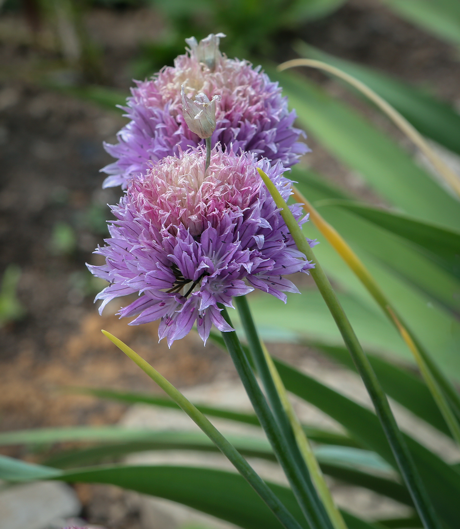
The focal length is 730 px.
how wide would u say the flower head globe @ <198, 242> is I'd estimate 3.6cm.
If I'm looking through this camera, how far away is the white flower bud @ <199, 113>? It's 11.4cm away.
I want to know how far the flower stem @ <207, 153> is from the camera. Depth: 11.7cm.
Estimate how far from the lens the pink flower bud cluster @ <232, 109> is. About 13.4cm.
